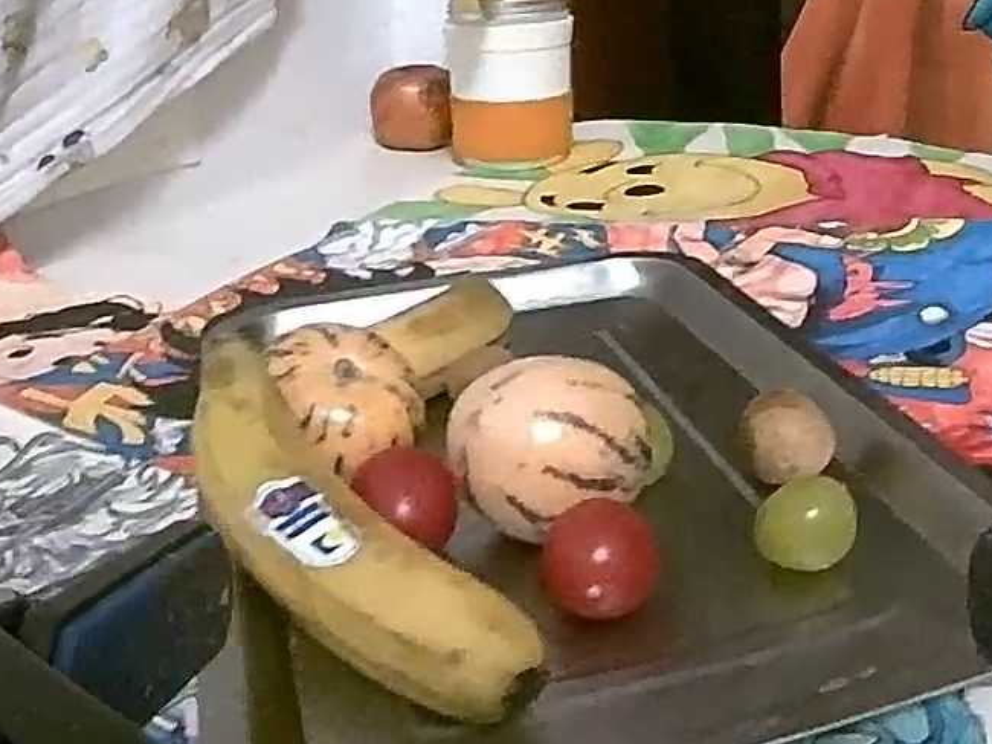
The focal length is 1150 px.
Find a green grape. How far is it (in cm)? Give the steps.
Pixel: (811, 517)
Opposite edges: (754, 524), (856, 524)
Size in the image = 856 - 754 = 102 px
Physical size ≈ 2.6 cm
Depth = focal length × physical size / size in the image = 1150 × 2.6 / 102 = 29.3 cm
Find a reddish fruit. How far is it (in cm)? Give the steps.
Pixel: (599, 544)
Opposite edges: (599, 498), (599, 619)
Size in the image = 619 - 498 = 121 px
Physical size ≈ 2.9 cm
Depth = focal length × physical size / size in the image = 1150 × 2.9 / 121 = 27.6 cm
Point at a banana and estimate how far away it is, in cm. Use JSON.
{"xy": [377, 601], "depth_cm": 23.0}
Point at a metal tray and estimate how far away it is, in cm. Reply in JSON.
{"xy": [742, 656], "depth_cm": 25.1}
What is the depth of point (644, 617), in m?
0.27
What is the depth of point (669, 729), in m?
0.22
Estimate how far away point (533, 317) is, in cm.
46.2
